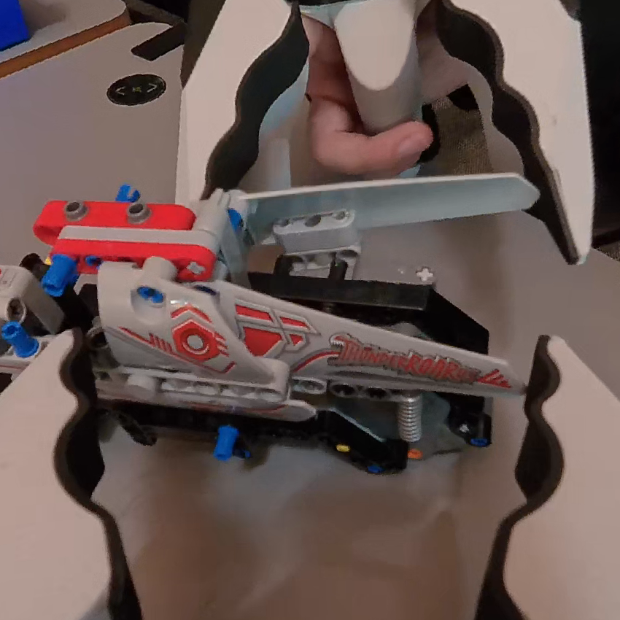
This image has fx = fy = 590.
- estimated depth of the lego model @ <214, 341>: 12.9cm.
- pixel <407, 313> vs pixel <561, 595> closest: Pixel <561, 595>.
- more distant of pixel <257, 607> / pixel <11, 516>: Pixel <257, 607>.
